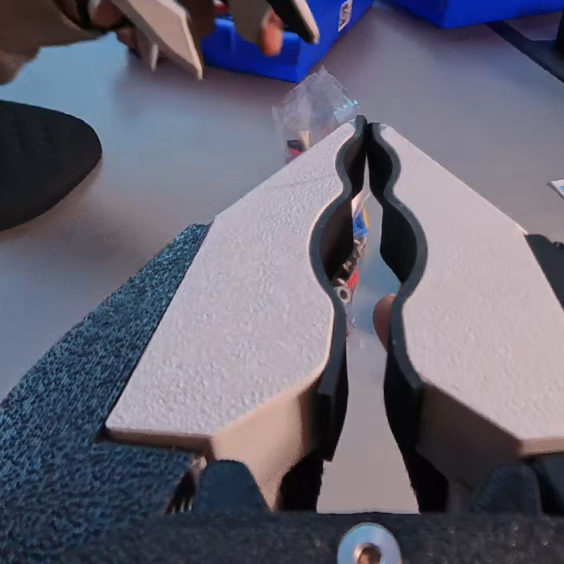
(1) How far off is point x=400, y=218 from whoever took this picture?
Solution: 0.098 m
(2) So how far away from us is point x=330, y=69 in this picture?
Solution: 0.520 m
(3) Identify whichever of point x=41, y=228 and point x=535, y=106 lies farther from the camera.
Solution: point x=535, y=106
(4) At what distance from the camera does point x=124, y=459 appear?
Solution: 0.070 m
(5) Looking at this photo, what's the depth of point x=153, y=433?
Solution: 0.072 m
